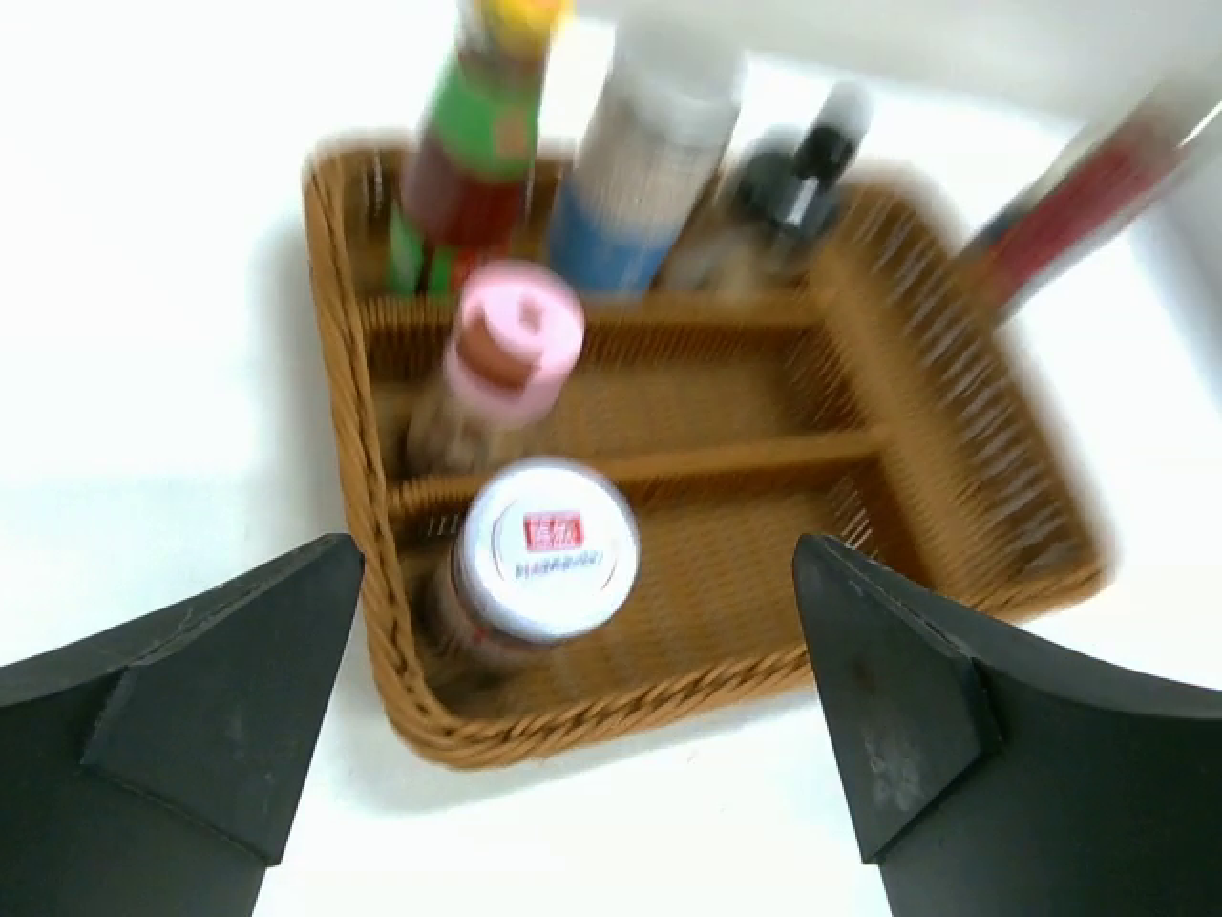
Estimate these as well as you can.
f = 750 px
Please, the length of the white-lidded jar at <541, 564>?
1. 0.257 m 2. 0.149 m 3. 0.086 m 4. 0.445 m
3.
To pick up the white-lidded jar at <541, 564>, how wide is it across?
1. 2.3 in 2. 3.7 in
1.
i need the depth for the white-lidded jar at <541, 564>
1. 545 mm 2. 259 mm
2.
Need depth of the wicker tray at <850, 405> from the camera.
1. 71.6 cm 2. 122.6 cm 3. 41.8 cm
3.
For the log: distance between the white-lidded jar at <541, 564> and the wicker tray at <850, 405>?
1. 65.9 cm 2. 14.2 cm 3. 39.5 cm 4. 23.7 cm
4.
